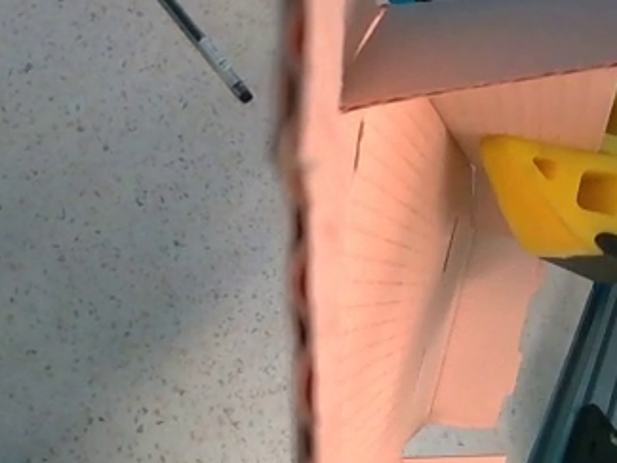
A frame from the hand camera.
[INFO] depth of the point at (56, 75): 42.4 centimetres
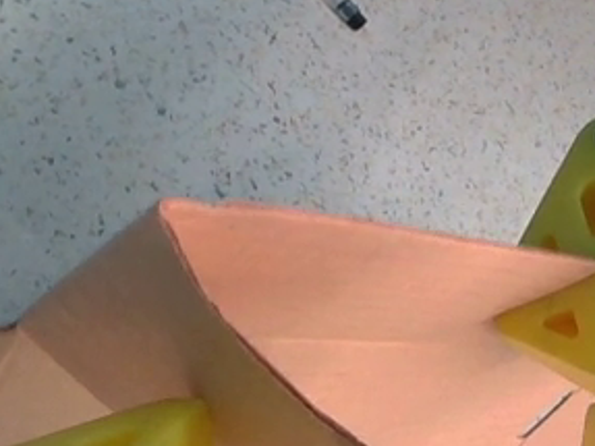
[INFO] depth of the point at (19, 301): 24.3 centimetres
